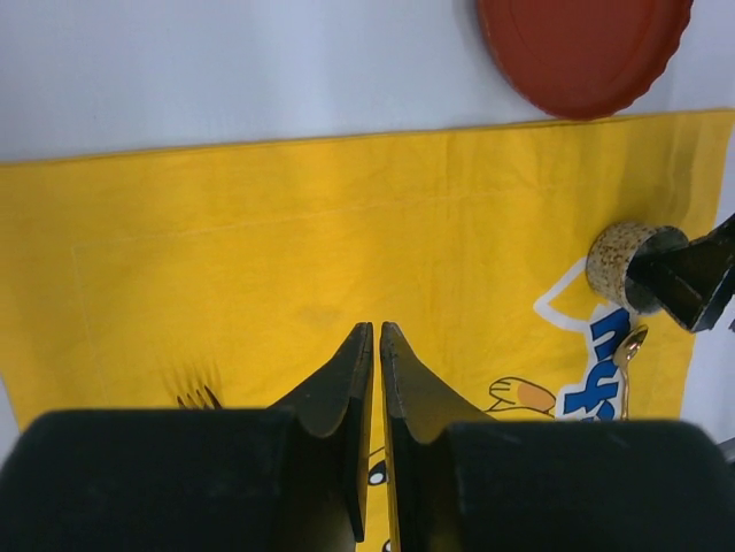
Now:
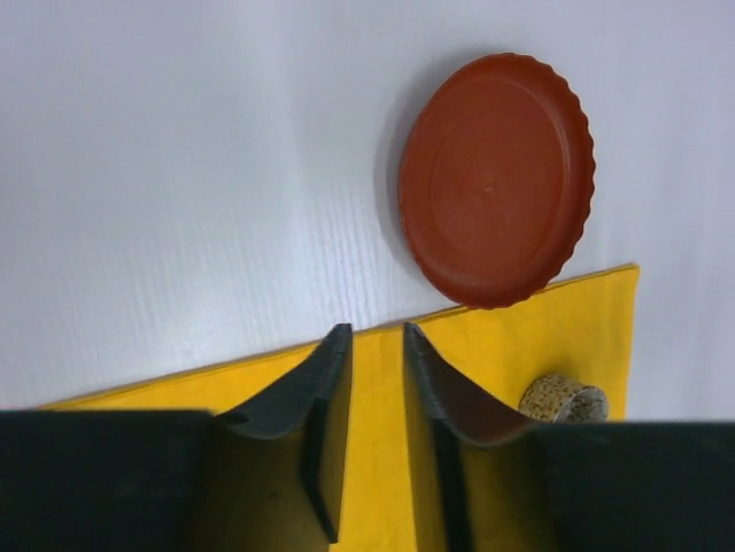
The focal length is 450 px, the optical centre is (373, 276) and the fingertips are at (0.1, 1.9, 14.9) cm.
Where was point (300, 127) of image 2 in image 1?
out of view
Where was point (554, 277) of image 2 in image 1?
[643, 95]
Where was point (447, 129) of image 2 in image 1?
out of view
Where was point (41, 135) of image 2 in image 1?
out of view
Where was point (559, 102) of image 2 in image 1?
out of view
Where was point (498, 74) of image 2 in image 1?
out of view
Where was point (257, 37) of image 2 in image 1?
out of view
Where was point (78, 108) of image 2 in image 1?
out of view
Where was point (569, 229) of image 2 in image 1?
[663, 42]
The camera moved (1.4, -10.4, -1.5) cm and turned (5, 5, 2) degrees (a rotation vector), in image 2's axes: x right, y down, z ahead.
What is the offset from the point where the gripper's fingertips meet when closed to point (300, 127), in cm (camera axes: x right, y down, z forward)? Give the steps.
In image 1: out of view, so can't triangulate
Estimated depth ≈ 25.5 cm
Right of the camera = (x − centre x) × depth / focal length = (300 − 373) × 25.5 / 450 = -4.1 cm
Down from the camera = (y − centre y) × depth / focal length = (127 − 276) × 25.5 / 450 = -8.4 cm
From the fingertips = (right, down, depth) − fingertips = (-4.1, -8.4, 25.5) − (0.1, 1.9, 14.9) = (-4.2, -10.3, 10.6) cm
Is that point where the fingertips would close? no
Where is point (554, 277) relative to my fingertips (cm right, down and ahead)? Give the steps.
In image 1: (643, 95)
Lens distortion: small
Without the rotation = (643, 95) rotated by (-5, -5, -2) degrees = (580, 138)
Parallax in y = 138 − 277 = -139 px
Pixels from centre = 138 − 276 = -138 px
Depth = (focal length × move down − pixels from centre × move ahead) / parallax = (450 × (-10.4) − (-138) × (-1.5)) / (-139) = (-4680 − 207) / (-139) = -4887 / (-139) = 35.2 cm
Right of the camera = (x − centre x) × depth / focal length = (554 − 373) × 35.2 / 450 = 14.2 cm
Down from the camera = (y − centre y) × depth / focal length = (277 − 276) × 35.2 / 450 = 0.1 cm
From the fingertips = (right, down, depth) − fingertips = (14.2, 0.1, 35.2) − (0.1, 1.9, 14.9) = (14.1, -1.8, 20.3) cm
Is that point where the fingertips would close? no
